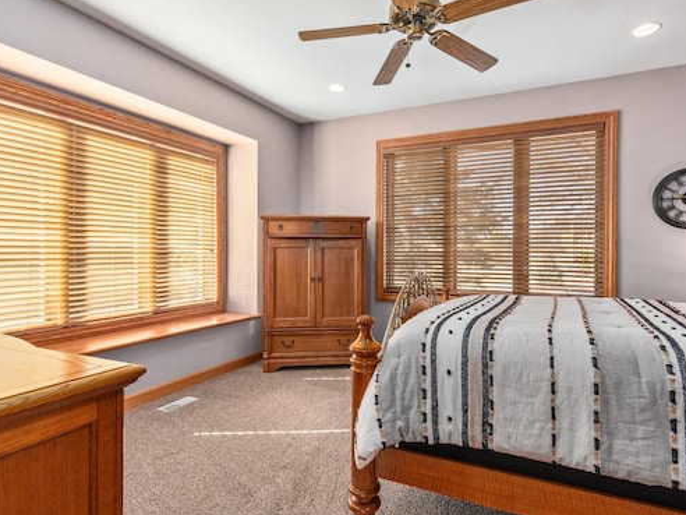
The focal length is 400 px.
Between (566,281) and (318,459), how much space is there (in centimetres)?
252

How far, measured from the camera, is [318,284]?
371cm

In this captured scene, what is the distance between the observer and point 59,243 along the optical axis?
281 centimetres

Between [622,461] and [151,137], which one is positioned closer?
[622,461]

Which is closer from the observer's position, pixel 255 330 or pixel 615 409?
pixel 615 409

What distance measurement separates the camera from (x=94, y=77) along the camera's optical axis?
2.58 metres

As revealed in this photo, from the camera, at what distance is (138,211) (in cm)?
331

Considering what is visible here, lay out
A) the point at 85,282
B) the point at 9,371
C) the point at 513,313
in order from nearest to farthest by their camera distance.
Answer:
the point at 9,371 < the point at 513,313 < the point at 85,282

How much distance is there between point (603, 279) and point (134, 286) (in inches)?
150

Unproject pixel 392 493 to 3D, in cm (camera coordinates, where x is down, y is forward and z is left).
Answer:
(108, 185, -23)

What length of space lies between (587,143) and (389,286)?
7.30ft

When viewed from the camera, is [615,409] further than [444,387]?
No

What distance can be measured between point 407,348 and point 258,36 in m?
2.33

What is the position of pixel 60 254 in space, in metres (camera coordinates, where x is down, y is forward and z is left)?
(-0.02, 2.82, 1.88)

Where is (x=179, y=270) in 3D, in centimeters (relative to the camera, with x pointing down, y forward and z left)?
(11, 365, 144)

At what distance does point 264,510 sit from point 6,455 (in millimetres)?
1296

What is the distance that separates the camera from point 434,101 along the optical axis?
147 inches

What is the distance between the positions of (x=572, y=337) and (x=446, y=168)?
2.75 meters

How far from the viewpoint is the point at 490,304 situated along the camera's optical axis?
2012mm

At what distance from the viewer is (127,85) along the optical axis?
2.77 meters

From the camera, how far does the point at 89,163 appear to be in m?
2.97

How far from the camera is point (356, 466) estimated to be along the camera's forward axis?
1576mm

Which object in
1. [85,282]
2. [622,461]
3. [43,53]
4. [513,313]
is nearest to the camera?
[622,461]
